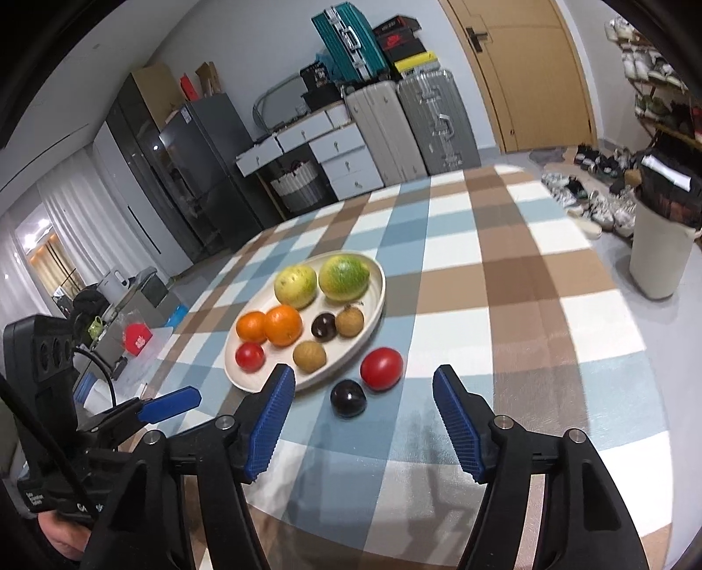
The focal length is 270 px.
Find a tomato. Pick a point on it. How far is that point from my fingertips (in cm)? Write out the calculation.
Where the fingertips would meet: pixel (366, 378), depth ≈ 12.9 cm
Tomato: pixel (381, 362), depth ≈ 18.6 cm
Forward = object depth - fingertip depth = 18.6 - 12.9 = 5.7 cm
Right of the fingertips ≈ 1.1 cm
Down from the fingertips ≈ 0.4 cm
Total distance = √(forward² + right² + down²) = √(5.7² + 1.1² + 0.4²) = 5.8 cm
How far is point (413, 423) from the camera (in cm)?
16.7
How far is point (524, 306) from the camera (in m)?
0.196
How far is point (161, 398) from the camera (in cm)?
16.8
